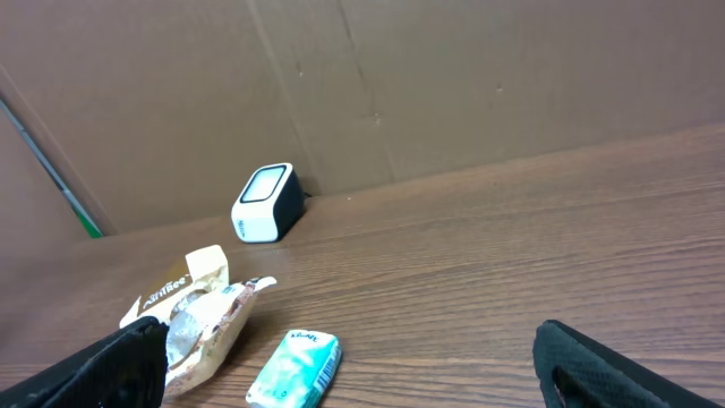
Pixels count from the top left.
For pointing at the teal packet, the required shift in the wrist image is down.
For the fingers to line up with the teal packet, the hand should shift 54mm to the left.
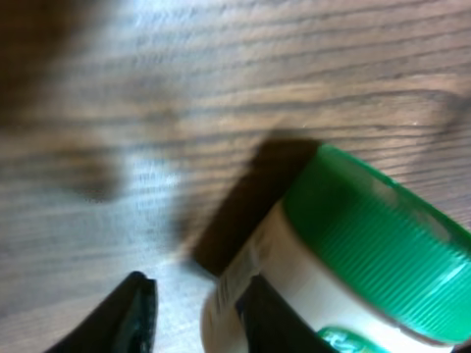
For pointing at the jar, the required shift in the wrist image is up.
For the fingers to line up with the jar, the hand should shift 52mm to the right.
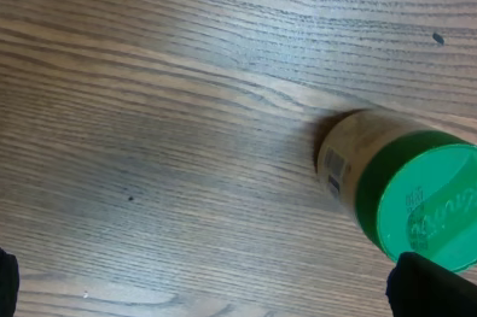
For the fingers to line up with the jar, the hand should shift 99mm to the right.
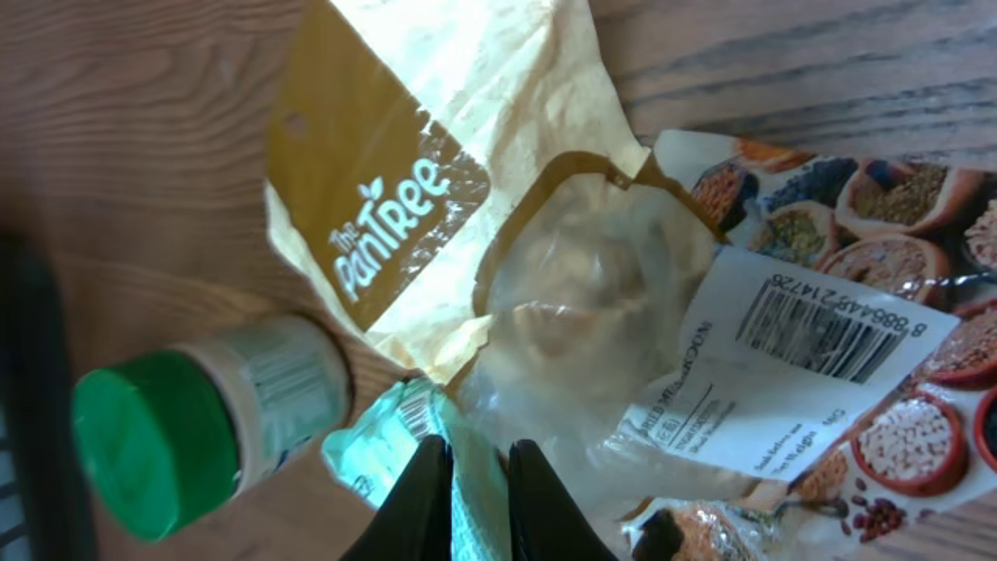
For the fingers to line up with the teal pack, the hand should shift 52mm to the left.
